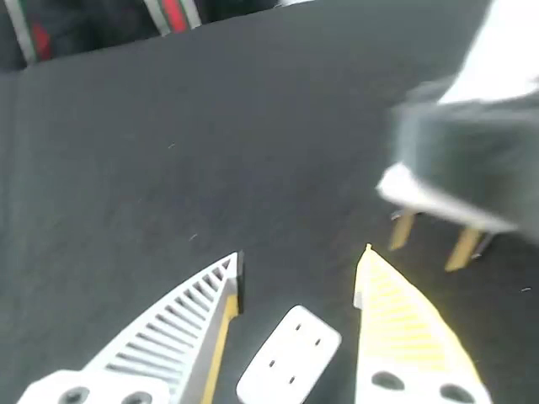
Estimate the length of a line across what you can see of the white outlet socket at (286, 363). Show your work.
Actual size ≈ 3.9 cm
Edges: (261, 347), (315, 382)
Apparent size = √((315 - 261)² + (382 - 347)²) = 64 px
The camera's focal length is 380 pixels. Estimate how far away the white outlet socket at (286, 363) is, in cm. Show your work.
Distance from the camera = focal length · actual size / apparent size = 380 · 3.9 / 64 = 23.2 cm
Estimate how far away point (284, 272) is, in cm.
27.1
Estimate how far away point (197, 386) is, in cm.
8.7
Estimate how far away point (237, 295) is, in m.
0.121
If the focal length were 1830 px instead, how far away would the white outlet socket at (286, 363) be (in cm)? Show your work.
Distance from the camera = focal length · actual size / apparent size = 1830 · 3.9 / 64 = 111.5 cm
